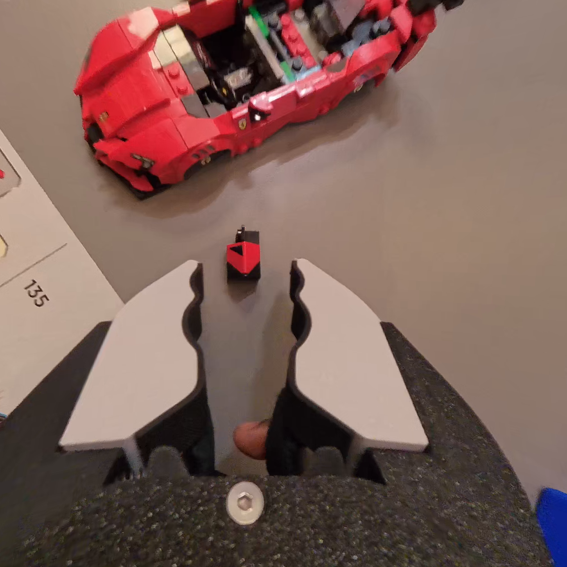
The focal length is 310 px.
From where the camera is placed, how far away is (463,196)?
18.8cm

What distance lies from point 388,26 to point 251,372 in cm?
17.4

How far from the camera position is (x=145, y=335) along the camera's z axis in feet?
0.274

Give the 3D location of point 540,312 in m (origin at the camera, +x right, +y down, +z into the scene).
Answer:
(0.139, 0.017, 0.190)

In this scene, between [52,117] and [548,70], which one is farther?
[548,70]

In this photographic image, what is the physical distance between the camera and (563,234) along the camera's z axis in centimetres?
19.8

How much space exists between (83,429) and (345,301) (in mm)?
79

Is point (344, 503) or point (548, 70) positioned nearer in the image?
point (344, 503)

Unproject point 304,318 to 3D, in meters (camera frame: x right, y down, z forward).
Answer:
(0.005, 0.011, 0.098)

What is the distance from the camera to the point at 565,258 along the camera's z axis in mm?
197

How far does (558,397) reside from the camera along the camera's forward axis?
7.36 inches

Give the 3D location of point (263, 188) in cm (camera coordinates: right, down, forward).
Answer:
(-1.2, -4.9, 16.4)

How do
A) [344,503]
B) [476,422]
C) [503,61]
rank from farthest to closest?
[503,61] → [476,422] → [344,503]

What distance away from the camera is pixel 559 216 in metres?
0.199

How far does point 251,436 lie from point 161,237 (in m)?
0.106

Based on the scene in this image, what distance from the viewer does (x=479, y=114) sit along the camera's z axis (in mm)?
195

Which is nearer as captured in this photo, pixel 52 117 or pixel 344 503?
pixel 344 503

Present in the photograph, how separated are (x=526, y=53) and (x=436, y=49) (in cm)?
5.7

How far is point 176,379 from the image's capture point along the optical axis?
7.2 cm

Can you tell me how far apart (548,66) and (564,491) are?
0.240m

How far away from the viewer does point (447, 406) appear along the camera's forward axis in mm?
74

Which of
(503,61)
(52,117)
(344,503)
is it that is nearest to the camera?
(344,503)

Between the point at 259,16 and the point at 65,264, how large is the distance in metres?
0.151
